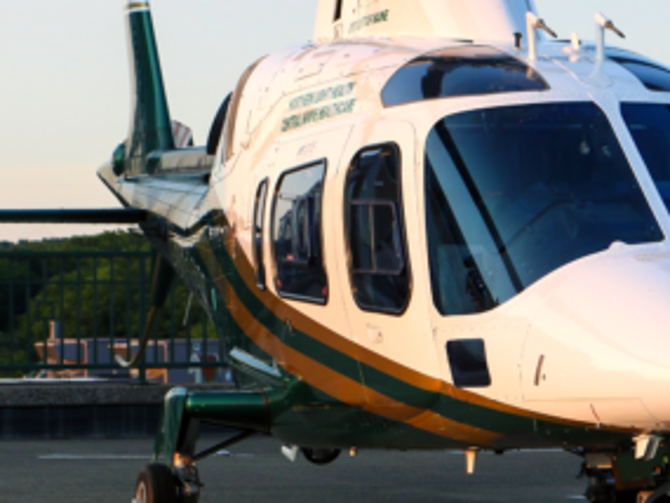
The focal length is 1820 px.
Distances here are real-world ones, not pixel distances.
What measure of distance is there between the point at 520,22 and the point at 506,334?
8.36 ft

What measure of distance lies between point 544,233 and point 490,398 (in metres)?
0.74

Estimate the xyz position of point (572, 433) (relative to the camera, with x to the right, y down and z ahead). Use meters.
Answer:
(0.98, 0.75, 7.50)

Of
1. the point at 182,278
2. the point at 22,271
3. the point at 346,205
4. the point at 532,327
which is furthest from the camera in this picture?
the point at 22,271

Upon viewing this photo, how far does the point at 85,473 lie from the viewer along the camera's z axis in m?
14.2

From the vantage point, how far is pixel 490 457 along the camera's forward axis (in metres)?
16.0

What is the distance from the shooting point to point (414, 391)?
27.2ft

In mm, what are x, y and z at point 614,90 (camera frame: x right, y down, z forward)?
(1248, -718, 8085)

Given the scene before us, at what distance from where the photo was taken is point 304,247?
9241 mm

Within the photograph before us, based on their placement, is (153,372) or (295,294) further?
(153,372)

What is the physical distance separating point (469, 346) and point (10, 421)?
12240mm

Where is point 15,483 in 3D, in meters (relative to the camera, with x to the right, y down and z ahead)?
(-2.31, 1.68, 13.36)

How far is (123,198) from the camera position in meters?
13.9

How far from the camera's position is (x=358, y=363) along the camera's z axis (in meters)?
8.76

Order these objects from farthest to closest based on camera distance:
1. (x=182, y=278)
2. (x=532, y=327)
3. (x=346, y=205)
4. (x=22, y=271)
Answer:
(x=22, y=271) → (x=182, y=278) → (x=346, y=205) → (x=532, y=327)

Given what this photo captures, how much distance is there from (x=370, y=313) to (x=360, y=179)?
633 mm

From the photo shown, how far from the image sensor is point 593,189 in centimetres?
769

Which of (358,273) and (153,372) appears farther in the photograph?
(153,372)

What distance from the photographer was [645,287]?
277 inches

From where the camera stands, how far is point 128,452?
16.8 m

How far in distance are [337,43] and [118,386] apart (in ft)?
34.7

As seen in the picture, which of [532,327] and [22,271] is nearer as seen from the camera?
[532,327]

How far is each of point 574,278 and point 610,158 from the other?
71 cm
